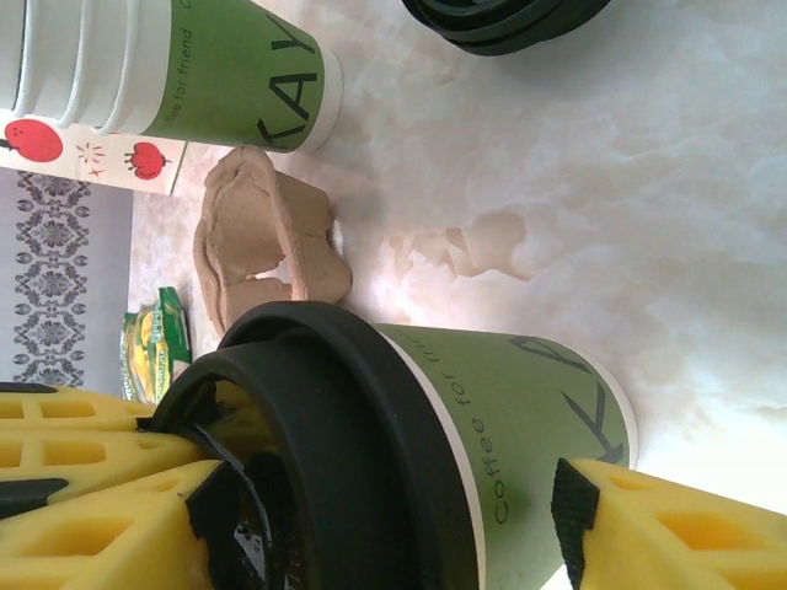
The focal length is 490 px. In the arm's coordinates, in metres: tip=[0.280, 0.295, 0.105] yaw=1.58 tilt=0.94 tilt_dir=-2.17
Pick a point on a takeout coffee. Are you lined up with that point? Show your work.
Takeout coffee: at (517, 406)
Spot straight below the gripper: (397, 482)
Gap right in the picture ≈ 0.006 m
Gap up in the picture ≈ 0.011 m
Picture right, in the arm's axes = (cos(yaw), sin(yaw)) = (cos(1.58), sin(1.58)) = (-0.009, 1.000)
Picture up, in the arm's axes = (-sin(yaw), cos(yaw)) = (-1.000, -0.009)
Move = gap right × picture right + gap up × picture up = 0.006 × (-0.009, 1.000) + 0.011 × (-1.000, -0.009) = (-0.011, 0.006) m
Target = tip + move = (0.280, 0.295) + (-0.011, 0.006) = (0.269, 0.301) m
Distance to move = √((-0.011)² + 0.006²) = 0.013 m
Lined up (within 0.02 m)? 0.013 < 0.02, so yes
